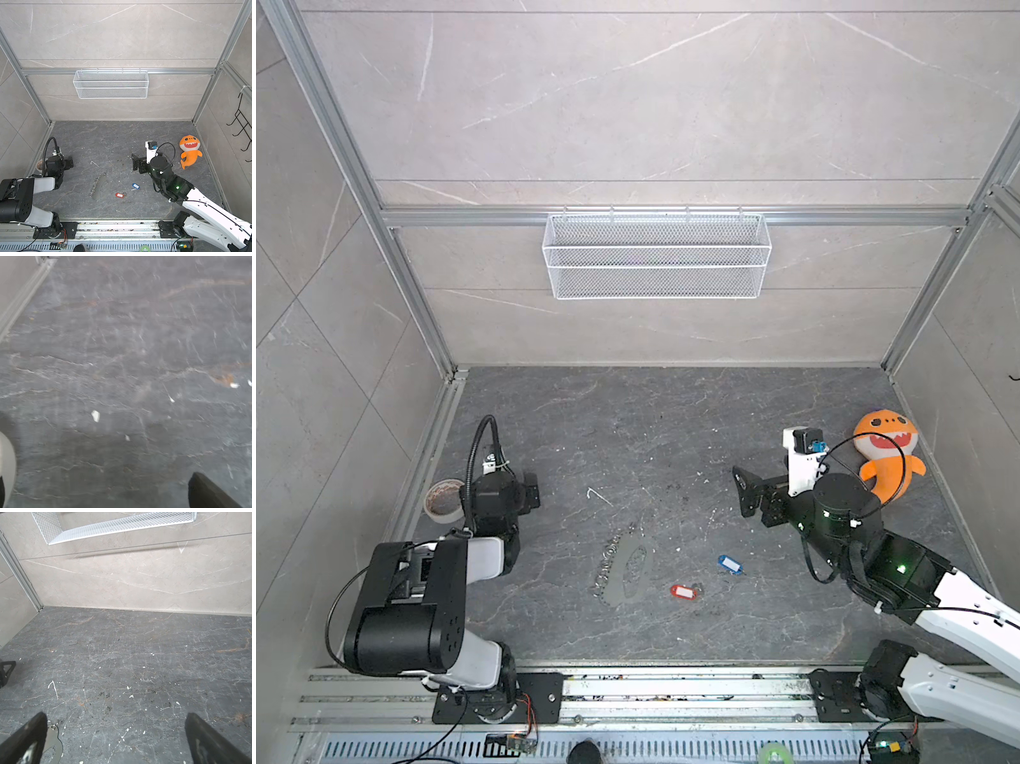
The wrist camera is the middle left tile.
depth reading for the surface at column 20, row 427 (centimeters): 16.3
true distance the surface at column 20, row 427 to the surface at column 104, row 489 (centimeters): 9.2
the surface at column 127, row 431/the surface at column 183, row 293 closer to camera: surface at column 127, row 431
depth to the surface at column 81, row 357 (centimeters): 20.7
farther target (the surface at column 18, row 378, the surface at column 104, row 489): surface at column 18, row 378
